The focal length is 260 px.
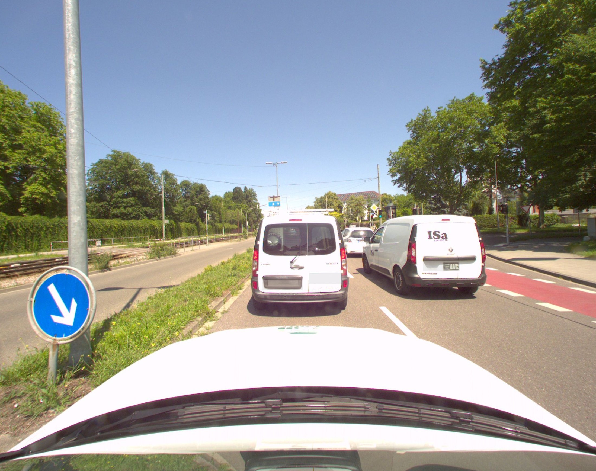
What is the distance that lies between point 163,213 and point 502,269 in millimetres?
43866

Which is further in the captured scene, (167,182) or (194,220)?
(194,220)

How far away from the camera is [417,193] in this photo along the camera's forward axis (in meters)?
47.8

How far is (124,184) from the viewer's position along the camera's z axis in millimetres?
40940

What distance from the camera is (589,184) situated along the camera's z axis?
15832mm

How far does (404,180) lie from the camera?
41.2 m

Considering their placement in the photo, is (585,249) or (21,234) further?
(21,234)

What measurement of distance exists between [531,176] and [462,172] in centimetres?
1306

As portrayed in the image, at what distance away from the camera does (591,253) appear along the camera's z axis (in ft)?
35.3

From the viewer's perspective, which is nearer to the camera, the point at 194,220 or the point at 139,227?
the point at 139,227

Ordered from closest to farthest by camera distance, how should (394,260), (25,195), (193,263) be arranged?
1. (394,260)
2. (193,263)
3. (25,195)

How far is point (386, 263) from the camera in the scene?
22.2ft

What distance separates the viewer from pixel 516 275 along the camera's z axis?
7952 mm

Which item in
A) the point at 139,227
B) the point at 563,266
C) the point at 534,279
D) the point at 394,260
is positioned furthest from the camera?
the point at 139,227

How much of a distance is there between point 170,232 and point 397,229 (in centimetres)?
4516

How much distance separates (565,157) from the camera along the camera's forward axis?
15983 mm

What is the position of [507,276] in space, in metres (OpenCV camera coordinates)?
(6.03, 1.17, 7.71)

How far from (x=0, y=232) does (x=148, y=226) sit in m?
19.2

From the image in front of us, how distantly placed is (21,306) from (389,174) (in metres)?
41.8

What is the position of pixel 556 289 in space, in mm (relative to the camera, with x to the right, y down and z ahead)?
(5995, 1223, 6228)

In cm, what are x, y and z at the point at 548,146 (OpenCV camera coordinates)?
(1551, -543, 1633)

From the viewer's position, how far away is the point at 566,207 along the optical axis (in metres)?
18.6

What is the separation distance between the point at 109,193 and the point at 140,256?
3529 centimetres
